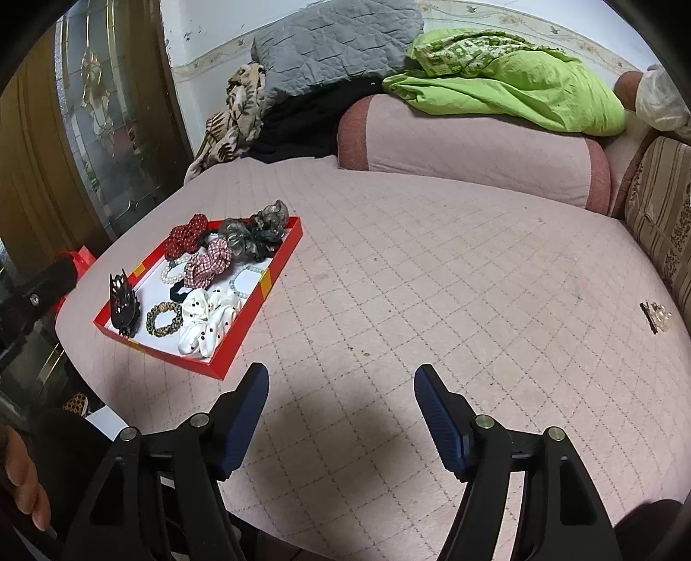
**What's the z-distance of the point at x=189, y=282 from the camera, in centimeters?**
29.2 cm

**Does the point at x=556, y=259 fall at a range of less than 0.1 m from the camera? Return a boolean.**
false

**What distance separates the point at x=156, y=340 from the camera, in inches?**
10.5 in

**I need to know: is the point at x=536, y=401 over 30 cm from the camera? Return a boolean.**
false

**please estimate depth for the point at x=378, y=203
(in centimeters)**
47.0 cm

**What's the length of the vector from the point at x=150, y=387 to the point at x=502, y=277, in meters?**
0.450 m

